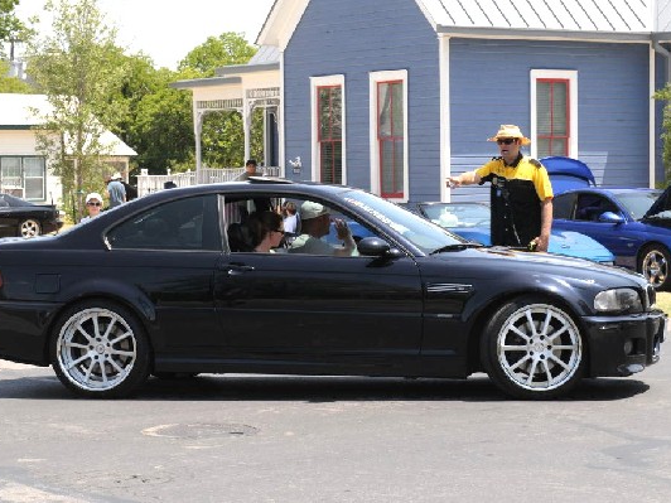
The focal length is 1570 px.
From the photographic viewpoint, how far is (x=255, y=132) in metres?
67.8

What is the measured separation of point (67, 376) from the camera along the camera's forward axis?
1059cm

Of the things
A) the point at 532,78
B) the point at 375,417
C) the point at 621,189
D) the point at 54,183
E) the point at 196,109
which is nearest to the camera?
the point at 375,417

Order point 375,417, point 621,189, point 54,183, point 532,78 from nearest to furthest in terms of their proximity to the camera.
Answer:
1. point 375,417
2. point 621,189
3. point 532,78
4. point 54,183

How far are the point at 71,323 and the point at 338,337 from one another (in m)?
1.83

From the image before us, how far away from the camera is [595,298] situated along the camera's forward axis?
10.1 m

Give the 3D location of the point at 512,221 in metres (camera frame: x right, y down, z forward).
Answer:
(1.44, -0.25, 12.74)

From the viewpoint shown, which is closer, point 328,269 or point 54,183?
point 328,269

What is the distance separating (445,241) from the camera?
10733mm

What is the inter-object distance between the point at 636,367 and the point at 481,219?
422 inches

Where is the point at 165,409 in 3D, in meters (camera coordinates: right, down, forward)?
(-1.09, 1.02, 10.11)

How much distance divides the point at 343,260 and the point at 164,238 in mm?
1281

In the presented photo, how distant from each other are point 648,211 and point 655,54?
364 inches

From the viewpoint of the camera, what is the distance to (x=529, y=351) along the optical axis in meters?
10.1

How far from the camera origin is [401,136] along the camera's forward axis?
2859cm

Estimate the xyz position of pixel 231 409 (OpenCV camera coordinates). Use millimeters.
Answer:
(-667, 1011, 10049)

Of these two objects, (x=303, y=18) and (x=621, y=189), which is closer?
(x=621, y=189)

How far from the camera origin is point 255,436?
888cm

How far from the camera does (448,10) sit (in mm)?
27808

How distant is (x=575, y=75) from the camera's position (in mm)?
28864

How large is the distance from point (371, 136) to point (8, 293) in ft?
61.3

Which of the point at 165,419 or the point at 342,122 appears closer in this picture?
the point at 165,419

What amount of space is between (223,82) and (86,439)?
28402 millimetres
